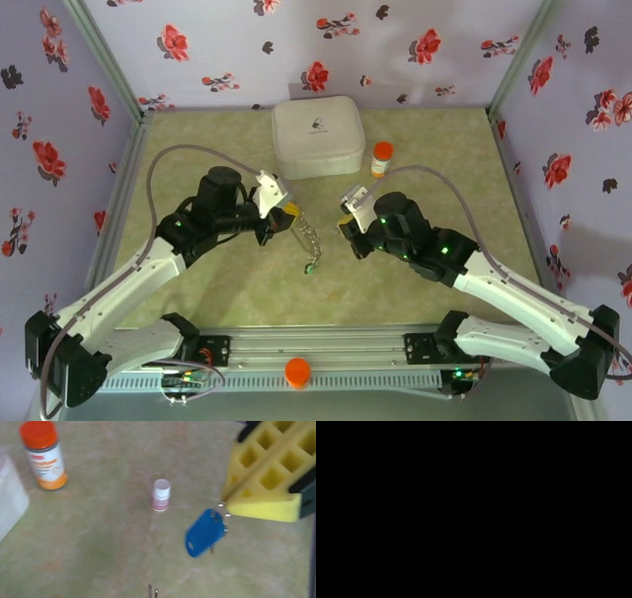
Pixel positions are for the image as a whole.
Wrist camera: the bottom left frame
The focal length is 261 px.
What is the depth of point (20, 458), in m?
0.503
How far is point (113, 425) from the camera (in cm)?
59.2
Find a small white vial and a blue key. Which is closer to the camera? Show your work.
Small white vial: pixel (160, 494), depth ~ 41.1 cm
Blue key: pixel (205, 534), depth ~ 17.0 cm
Depths: 17.0 < 41.1
Answer: blue key
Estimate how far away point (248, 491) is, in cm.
14.2
